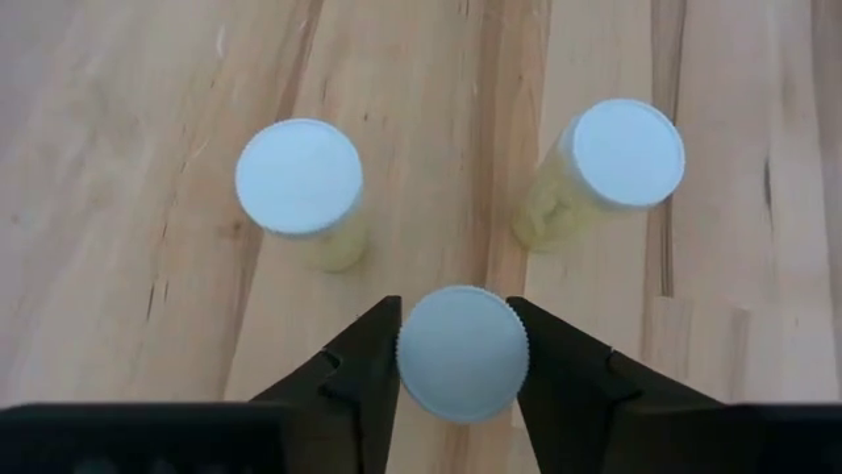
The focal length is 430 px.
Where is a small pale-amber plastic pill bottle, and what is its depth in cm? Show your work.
Pixel: (461, 354)
Edges: (463, 286), (463, 423)
Size in pixels = 423 - 286 = 137 px
Real size ≈ 2.6 cm
Depth = focal length * real size / size in pixels = 430 * 2.6 / 137 = 8.2 cm
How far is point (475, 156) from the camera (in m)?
0.159
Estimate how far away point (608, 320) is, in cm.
14.7
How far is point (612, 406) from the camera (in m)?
0.059
